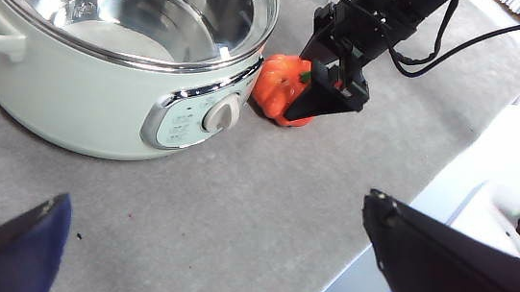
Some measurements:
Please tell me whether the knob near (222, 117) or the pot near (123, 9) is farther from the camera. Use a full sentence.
Out of the knob near (222, 117) and the pot near (123, 9), the one further from the camera is the pot.
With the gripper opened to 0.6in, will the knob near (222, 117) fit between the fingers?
no
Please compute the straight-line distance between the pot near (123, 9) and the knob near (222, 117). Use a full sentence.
Going straight from the pot near (123, 9) to the knob near (222, 117) covers 7.7in.
